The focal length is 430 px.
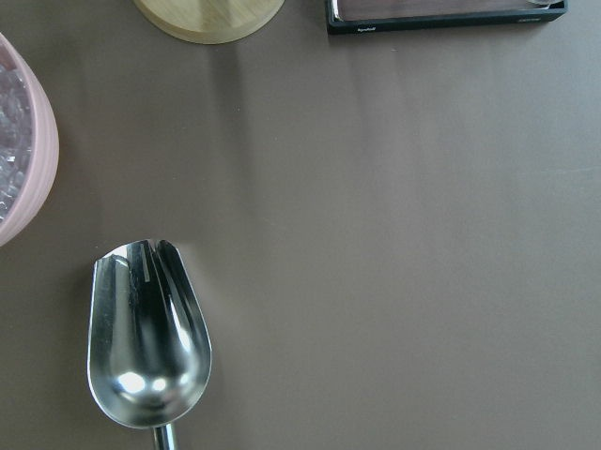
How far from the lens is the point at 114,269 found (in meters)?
0.359

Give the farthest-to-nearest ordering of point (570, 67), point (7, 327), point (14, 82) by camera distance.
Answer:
point (570, 67)
point (7, 327)
point (14, 82)

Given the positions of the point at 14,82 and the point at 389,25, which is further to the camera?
the point at 389,25

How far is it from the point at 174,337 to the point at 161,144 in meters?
0.164

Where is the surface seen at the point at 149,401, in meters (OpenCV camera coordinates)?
(-0.121, 0.142, 0.346)

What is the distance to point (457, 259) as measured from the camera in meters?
0.388

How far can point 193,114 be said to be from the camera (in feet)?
1.249

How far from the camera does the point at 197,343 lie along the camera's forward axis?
35.2 centimetres

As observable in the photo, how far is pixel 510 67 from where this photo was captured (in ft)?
1.291

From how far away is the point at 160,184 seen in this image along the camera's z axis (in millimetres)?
378

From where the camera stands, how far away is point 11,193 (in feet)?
1.016

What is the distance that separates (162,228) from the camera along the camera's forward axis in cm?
37.8

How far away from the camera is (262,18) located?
0.379m

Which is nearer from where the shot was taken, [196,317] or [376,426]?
[196,317]

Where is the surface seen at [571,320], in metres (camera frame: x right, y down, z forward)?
(0.244, 0.087, 0.391)

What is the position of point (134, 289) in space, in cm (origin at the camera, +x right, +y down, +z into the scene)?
(-13.7, 5.4, 35.8)

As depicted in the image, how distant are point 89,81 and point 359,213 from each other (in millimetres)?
262

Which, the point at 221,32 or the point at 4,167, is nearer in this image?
the point at 4,167

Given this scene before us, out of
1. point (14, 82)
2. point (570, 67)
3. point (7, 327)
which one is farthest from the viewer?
point (570, 67)

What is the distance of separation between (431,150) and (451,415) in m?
0.237

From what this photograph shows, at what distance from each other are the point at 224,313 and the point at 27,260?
0.574 ft

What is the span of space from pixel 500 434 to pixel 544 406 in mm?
47

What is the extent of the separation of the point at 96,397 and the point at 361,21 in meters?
0.378
